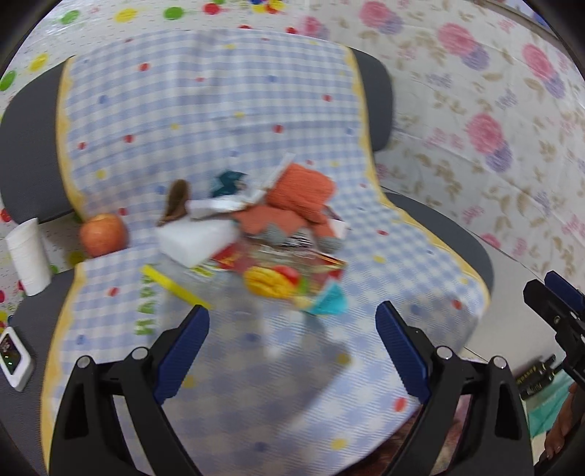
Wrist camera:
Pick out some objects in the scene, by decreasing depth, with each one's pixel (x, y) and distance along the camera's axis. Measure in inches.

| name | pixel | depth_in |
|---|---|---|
| brown fabric item | [302, 190] | 10.1 |
| brown fabric item | [254, 220] | 9.2 |
| clear plastic bag | [309, 278] | 8.7 |
| brown fabric item | [178, 194] | 8.6 |
| white foam block | [188, 242] | 8.4 |
| red apple | [291, 274] | 8.4 |

